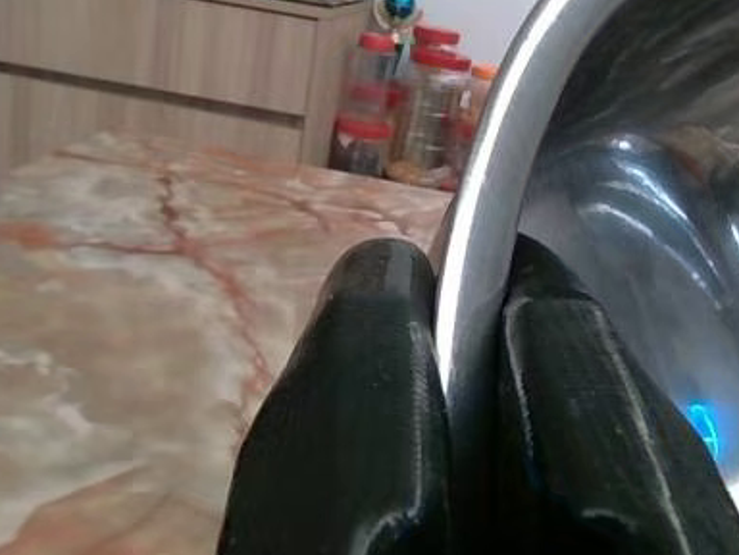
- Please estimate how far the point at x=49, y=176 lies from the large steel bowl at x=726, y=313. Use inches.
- 27.9 in
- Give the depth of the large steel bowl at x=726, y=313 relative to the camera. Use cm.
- 17.4 cm
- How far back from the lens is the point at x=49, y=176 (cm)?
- 75.5 cm
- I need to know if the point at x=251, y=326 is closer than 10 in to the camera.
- no
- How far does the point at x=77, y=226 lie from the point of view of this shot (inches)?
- 25.4 in
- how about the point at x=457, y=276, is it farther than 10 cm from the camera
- no
